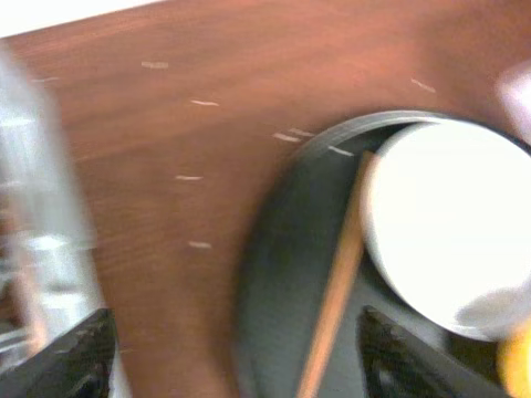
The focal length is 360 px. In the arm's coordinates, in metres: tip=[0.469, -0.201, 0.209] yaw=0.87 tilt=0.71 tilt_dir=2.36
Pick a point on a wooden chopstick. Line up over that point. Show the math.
Wooden chopstick: pixel (334, 299)
Spot straight below the gripper: (218, 303)
Gap right in the image: about 0.100 m
Gap up in the image: about 0.005 m
Image right, in the arm's axes = (cos(yaw), sin(yaw)) = (cos(0.87), sin(0.87)) = (0.645, 0.764)
Image up, in the arm's axes = (-sin(yaw), cos(yaw)) = (-0.764, 0.645)
Move = gap right * image right + gap up * image up = 0.100 * (0.645, 0.764) + 0.005 * (-0.764, 0.645) = (0.061, 0.080) m
Goal = tip + move = (0.469, -0.201) + (0.061, 0.080) = (0.530, -0.121) m
Length of the move = sqrt(0.061^2 + 0.080^2) = 0.101 m
Lined up to begin with (within 0.02 m)? 0.101 >= 0.02, so no
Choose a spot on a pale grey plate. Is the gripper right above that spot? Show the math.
Pale grey plate: pixel (461, 232)
Spot straight below the gripper: (218, 303)
Gap right in the image: about 0.224 m
Gap up in the image: about 0.065 m
Image right, in the arm's axes = (cos(yaw), sin(yaw)) = (cos(0.87), sin(0.87)) = (0.645, 0.764)
Image up, in the arm's axes = (-sin(yaw), cos(yaw)) = (-0.764, 0.645)
Move = gap right * image right + gap up * image up = 0.224 * (0.645, 0.764) + 0.065 * (-0.764, 0.645) = (0.095, 0.213) m
Goal = tip + move = (0.469, -0.201) + (0.095, 0.213) = (0.564, 0.012) m
Length of the move = sqrt(0.095^2 + 0.213^2) = 0.233 m
Lined up (within 0.02 m)? 0.233 >= 0.02, so no
